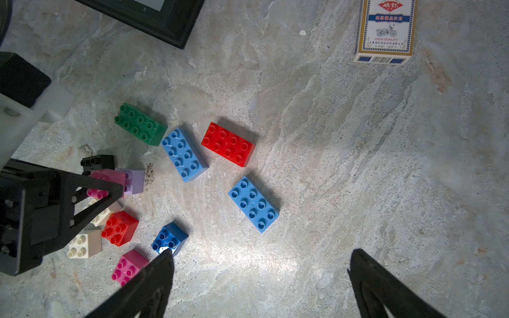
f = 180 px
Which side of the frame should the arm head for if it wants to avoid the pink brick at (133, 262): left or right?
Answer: right
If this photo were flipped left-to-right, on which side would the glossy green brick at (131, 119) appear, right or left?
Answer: right
